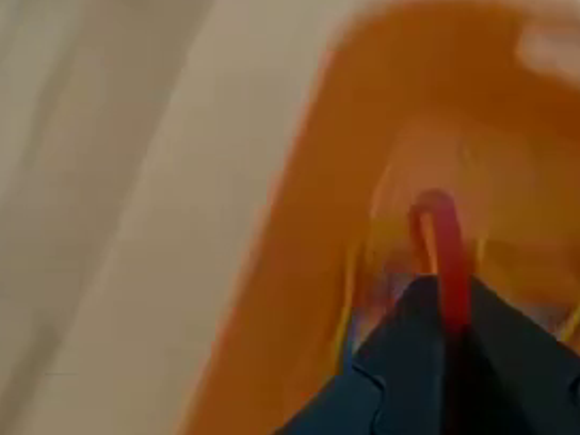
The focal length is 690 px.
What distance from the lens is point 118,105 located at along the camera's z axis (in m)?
0.286

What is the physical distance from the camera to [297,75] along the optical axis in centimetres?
27.5

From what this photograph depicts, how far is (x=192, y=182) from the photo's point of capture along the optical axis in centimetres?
27.5

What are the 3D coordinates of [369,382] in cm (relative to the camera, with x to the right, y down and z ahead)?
(0.8, 1.7, 7.0)

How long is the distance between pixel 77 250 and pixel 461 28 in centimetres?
16.9

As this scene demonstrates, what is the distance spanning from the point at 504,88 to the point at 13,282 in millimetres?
199

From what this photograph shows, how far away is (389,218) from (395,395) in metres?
0.193

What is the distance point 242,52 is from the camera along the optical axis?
281 mm

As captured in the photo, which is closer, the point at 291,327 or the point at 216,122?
the point at 291,327

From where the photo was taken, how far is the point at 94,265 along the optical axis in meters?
0.276

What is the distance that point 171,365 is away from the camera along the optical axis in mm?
264

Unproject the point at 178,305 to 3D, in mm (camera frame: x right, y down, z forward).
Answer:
(-41, 33, 267)

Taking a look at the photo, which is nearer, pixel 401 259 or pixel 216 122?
pixel 401 259

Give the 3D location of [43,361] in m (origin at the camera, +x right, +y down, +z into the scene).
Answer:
(-0.092, 0.054, 0.273)

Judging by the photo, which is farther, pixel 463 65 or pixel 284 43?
pixel 284 43

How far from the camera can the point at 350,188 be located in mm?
239

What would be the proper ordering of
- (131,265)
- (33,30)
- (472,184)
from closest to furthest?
(472,184) → (131,265) → (33,30)

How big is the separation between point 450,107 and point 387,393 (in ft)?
0.655

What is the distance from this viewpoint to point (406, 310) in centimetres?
9.1

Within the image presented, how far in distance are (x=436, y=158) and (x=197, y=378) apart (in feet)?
0.395

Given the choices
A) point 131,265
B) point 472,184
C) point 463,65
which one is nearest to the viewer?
point 463,65

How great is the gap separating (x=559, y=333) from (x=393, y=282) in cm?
6.2

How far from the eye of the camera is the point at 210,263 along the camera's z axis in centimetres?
26.8
